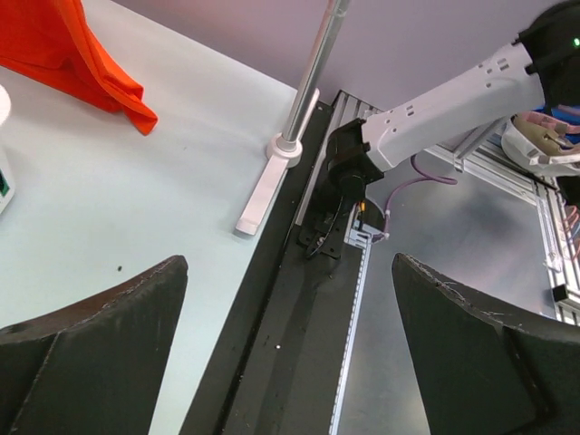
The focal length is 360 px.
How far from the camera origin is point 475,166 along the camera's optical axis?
0.796 m

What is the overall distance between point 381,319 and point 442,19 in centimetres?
52.9

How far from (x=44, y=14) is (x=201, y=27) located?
29.1cm

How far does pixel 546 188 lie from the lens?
2.776ft

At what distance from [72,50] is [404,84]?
1.969 ft

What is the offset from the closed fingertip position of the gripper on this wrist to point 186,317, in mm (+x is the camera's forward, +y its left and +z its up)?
(277, 127, -100)

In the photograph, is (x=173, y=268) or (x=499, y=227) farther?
(x=499, y=227)

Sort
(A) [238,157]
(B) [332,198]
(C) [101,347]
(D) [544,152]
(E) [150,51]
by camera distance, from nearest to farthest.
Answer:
1. (C) [101,347]
2. (B) [332,198]
3. (A) [238,157]
4. (E) [150,51]
5. (D) [544,152]

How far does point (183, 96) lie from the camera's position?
61.9 centimetres

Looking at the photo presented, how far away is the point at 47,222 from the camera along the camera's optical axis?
1.412 feet

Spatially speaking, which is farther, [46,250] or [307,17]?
[307,17]

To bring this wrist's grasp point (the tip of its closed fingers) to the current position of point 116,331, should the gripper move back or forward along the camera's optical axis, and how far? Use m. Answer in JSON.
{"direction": "back", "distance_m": 0.059}

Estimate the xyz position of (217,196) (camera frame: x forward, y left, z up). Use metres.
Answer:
(0.533, 0.113, 0.036)

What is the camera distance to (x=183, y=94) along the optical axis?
621 mm

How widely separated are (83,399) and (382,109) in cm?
80.2

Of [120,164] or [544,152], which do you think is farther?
[544,152]

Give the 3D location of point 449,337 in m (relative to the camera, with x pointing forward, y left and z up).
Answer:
(0.097, -0.043, -0.032)

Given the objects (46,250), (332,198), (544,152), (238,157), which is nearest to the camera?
(46,250)

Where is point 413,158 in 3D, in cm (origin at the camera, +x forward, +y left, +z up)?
(73.0, -24.9, 12.8)

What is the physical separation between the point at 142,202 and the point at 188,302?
156 millimetres

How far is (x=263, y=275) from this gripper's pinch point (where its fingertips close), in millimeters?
351

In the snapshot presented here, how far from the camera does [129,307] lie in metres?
0.097

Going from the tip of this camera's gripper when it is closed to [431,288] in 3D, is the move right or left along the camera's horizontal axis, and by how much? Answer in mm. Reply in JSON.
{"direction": "right", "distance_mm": 45}

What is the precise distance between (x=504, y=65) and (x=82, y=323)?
41.8 centimetres

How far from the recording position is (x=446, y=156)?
0.778m

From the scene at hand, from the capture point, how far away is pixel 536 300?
636mm

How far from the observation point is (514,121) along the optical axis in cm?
82.5
